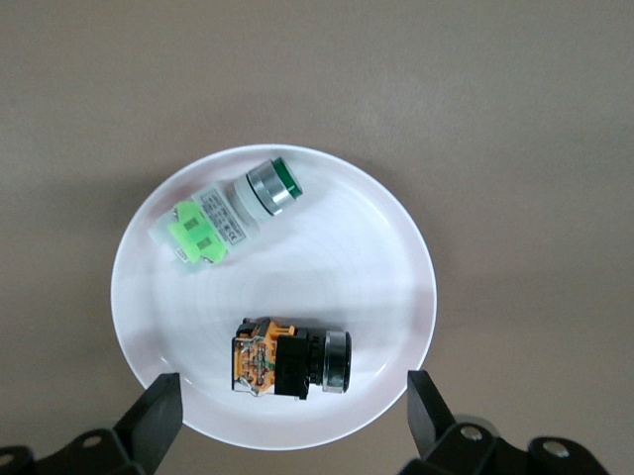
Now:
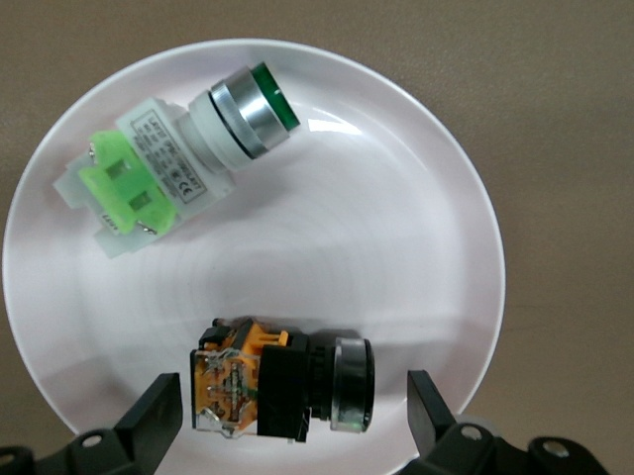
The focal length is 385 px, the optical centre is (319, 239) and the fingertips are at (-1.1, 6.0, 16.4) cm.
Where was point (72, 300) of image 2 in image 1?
[152, 303]
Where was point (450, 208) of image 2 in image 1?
[401, 243]
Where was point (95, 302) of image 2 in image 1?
[168, 304]
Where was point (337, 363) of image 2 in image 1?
[326, 347]
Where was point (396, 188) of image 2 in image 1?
[366, 230]
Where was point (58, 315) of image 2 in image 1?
[143, 312]
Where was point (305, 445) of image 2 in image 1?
[306, 402]
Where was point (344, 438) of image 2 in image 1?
[331, 397]
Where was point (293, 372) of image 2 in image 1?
[298, 352]
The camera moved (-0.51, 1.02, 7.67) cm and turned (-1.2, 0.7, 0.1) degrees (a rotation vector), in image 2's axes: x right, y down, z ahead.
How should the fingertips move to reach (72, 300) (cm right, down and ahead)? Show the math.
In image 1: (152, 303)
Lens distortion: small
Without the rotation = (152, 303) rotated by (1.2, -0.7, -0.1) degrees = (147, 295)
Disparity in x = 147 - 72 = 75 px
Pixels from centre = 147 - 319 = -172 px
Depth = (focal length * move right - pixels from centre * move ahead) / disparity = (385 * (-0.51) - (-172) * 7.67) / 75 = (-196.35 - (-1319.24)) / 75 = 1122.89 / 75 = 15.0 cm
Right of the camera = (x - centre x) * depth / focal length = (72 - 319) * 15.0 / 385 = -9.6 cm
Down from the camera = (y - centre y) * depth / focal length = (300 - 239) * 15.0 / 385 = 2.4 cm
Offset = (right, down, depth) - fingertips = (-9.6, 2.4, 15.0) - (-1.1, 6.0, 16.4) = (-8.5, -3.6, -1.4) cm
Between the fingers? no
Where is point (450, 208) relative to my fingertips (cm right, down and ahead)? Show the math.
In image 1: (401, 243)
Lens distortion: small
Without the rotation = (401, 243) rotated by (1.2, -0.7, -0.1) degrees = (396, 235)
Disparity in x = 396 - 450 = -54 px
Pixels from centre = 396 - 319 = 77 px
Depth = (focal length * move right - pixels from centre * move ahead) / disparity = (385 * (-0.51) - 77 * 7.67) / (-54) = (-196.35 - 590.59) / (-54) = -786.94 / (-54) = 14.6 cm
Right of the camera = (x - centre x) * depth / focal length = (450 - 319) * 14.6 / 385 = 5.0 cm
Down from the camera = (y - centre y) * depth / focal length = (208 - 239) * 14.6 / 385 = -1.2 cm
Offset = (right, down, depth) - fingertips = (5.0, -1.2, 14.6) - (-1.1, 6.0, 16.4) = (6.1, -7.2, -1.8) cm
Between the fingers? no
